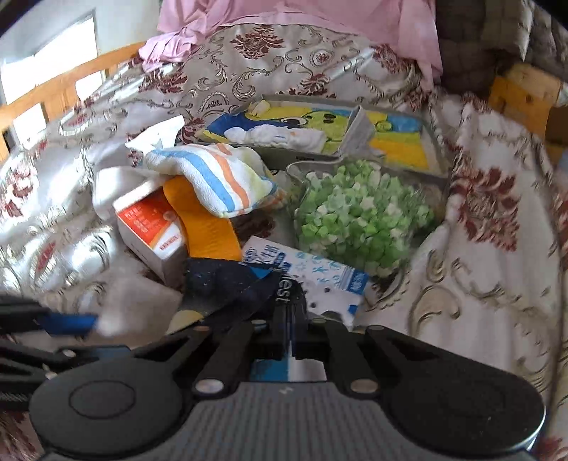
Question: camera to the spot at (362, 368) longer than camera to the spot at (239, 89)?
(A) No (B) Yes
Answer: (A) No

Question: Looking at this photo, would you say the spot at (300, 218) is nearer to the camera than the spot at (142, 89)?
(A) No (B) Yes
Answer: (B) Yes

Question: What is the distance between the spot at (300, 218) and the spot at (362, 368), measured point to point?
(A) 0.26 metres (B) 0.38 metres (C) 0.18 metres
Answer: (C) 0.18 metres

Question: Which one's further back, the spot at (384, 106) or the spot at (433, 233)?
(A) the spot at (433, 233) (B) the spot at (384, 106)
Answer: (B) the spot at (384, 106)

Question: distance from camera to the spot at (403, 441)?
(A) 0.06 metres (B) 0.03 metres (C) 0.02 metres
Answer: (B) 0.03 metres

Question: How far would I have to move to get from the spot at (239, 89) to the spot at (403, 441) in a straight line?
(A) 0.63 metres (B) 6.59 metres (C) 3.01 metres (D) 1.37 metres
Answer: (A) 0.63 metres

